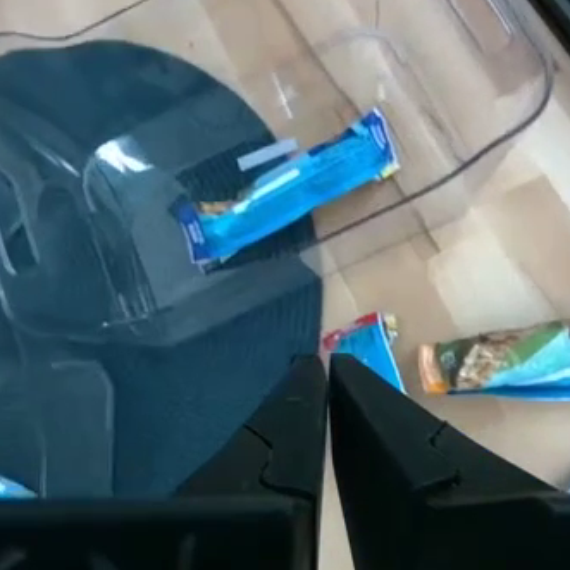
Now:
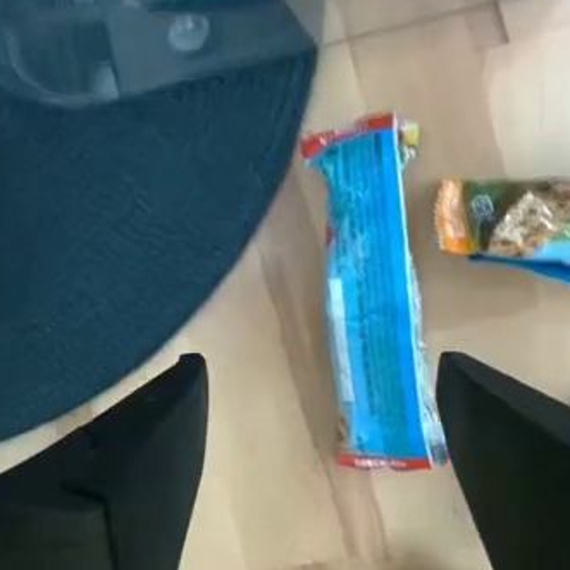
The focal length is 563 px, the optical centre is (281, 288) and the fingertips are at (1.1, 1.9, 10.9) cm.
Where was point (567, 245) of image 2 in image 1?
[507, 373]
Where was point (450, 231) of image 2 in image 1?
[430, 379]
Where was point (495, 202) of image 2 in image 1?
[455, 354]
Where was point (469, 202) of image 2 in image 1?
[439, 357]
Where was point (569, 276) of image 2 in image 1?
[517, 393]
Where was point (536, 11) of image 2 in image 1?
[451, 230]
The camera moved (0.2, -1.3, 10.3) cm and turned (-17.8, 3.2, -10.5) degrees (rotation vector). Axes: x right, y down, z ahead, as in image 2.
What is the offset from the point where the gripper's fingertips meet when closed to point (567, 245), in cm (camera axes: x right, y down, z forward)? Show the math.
Same point in image 1: (507, 373)
Lens distortion: small
Corrected for the turn = (507, 373) rotated by (17.8, -3.2, 10.5) degrees = (467, 234)
Shift in x = 467 - 567 = -100 px
Pixels from centre = 467 - 281 = 186 px
Depth = (focal length * move right - pixels from centre * move ahead) / shift = (563 * 0.2 - 186 * 10.3) / (-100) = (112.6 - 1915.8) / (-100) = -1803.2 / (-100) = 18.0 cm
Right of the camera = (x - centre x) * depth / focal length = (567 - 281) * 18.0 / 563 = 9.1 cm
Down from the camera = (y - centre y) * depth / focal length = (245 - 288) * 18.0 / 563 = -1.4 cm
From the fingertips = (right, down, depth) - fingertips = (9.1, -1.4, 18.0) - (1.1, 1.9, 10.9) = (8.0, -3.3, 7.1) cm
Would closing now pinch that exact spot? no
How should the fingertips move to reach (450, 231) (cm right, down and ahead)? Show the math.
Same point in image 1: (430, 379)
Lens distortion: small
Corrected for the turn = (430, 379) rotated by (17.8, -3.2, 10.5) degrees = (393, 226)
Shift in x = 393 - 450 = -57 px
Pixels from centre = 393 - 281 = 112 px
Depth = (focal length * move right - pixels from centre * move ahead) / shift = (563 * 0.2 - 112 * 10.3) / (-57) = (112.6 - 1153.6) / (-57) = -1041 / (-57) = 18.3 cm
Right of the camera = (x - centre x) * depth / focal length = (450 - 281) * 18.3 / 563 = 5.5 cm
Down from the camera = (y - centre y) * depth / focal length = (231 - 288) * 18.3 / 563 = -1.9 cm
From the fingertips = (right, down, depth) - fingertips = (5.5, -1.9, 18.3) - (1.1, 1.9, 10.9) = (4.4, -3.8, 7.4) cm
Would closing now pinch that exact spot? no
